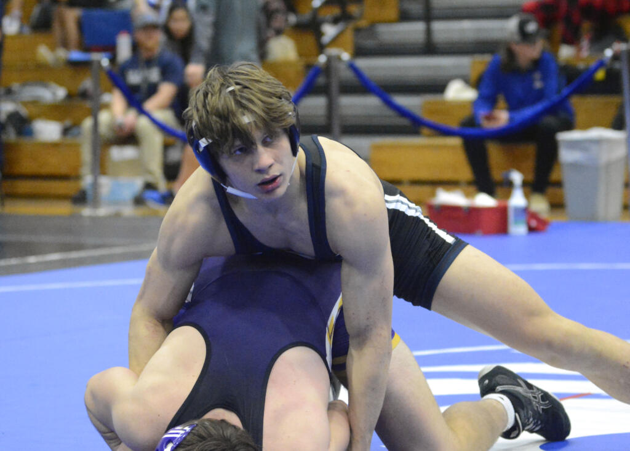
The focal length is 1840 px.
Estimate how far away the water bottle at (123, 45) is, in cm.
1828.5
